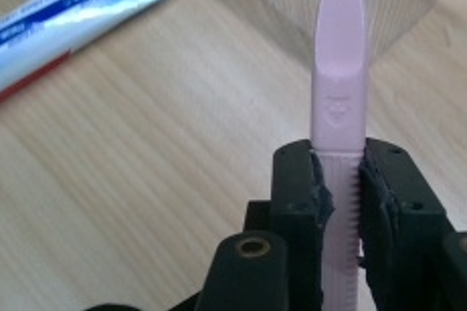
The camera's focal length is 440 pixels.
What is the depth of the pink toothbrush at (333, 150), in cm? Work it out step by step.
Actual size: about 1.0 cm
Opposite edges: (314, 150), (363, 152)
Apparent size = sqrt((363 - 314)^2 + (152 - 150)^2) = 49 px
Depth = focal length * actual size / apparent size = 440 * 1.0 / 49 = 9.0 cm
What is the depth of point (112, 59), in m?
0.287
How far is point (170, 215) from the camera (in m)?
0.250
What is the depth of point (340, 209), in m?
0.095
